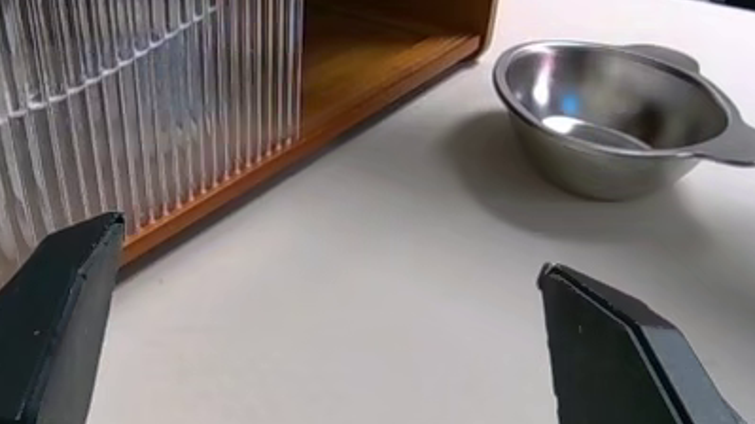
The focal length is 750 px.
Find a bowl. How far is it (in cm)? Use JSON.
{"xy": [614, 120], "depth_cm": 41.9}
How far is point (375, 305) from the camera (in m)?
0.299
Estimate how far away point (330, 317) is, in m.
0.292
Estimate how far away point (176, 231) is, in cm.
33.6
